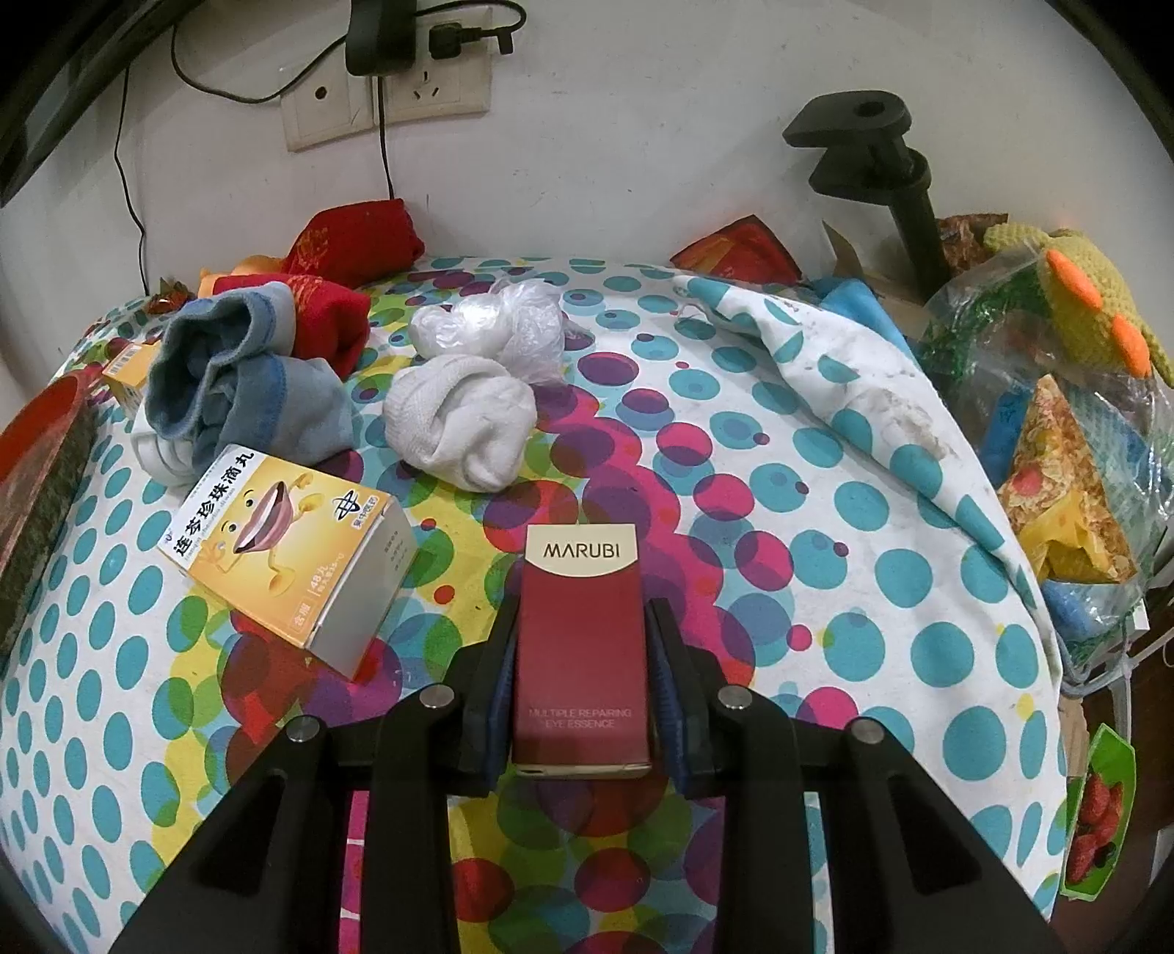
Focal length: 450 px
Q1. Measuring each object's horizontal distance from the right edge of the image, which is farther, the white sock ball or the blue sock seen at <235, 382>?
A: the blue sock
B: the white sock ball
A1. A

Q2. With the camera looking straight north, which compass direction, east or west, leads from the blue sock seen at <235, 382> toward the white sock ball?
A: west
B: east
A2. B

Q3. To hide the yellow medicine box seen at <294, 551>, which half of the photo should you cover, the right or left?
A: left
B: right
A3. A

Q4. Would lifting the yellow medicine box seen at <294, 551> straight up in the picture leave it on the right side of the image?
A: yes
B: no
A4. B

